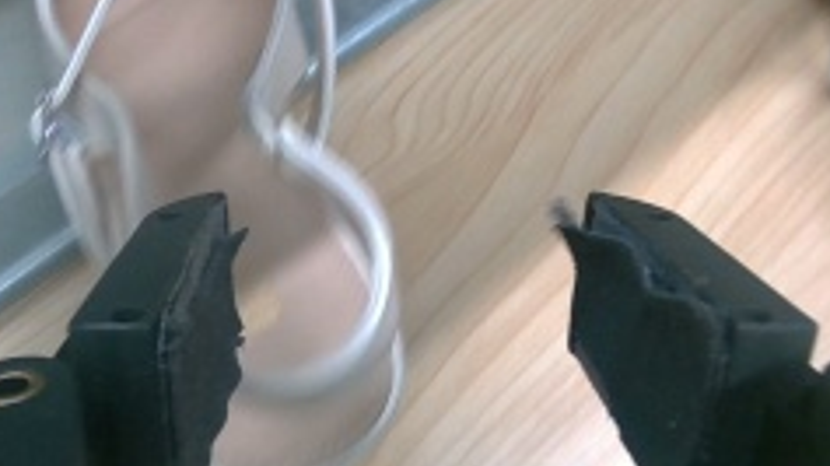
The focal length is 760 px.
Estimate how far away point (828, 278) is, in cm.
23.2
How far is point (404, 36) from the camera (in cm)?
25.2
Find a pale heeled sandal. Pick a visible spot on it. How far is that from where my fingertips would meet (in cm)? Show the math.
Where the fingertips would meet: pixel (387, 240), depth ≈ 10.8 cm
Pale heeled sandal: pixel (190, 71), depth ≈ 24.1 cm
Ahead = object depth - fingertip depth = 24.1 - 10.8 = 13.3 cm
Right of the fingertips ≈ -5.7 cm
Down from the fingertips ≈ -5.9 cm
Distance = √(ahead² + right² + down²) = √(13.3² + (-5.7)² + (-5.9)²) = 15.6 cm
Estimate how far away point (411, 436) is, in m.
0.213
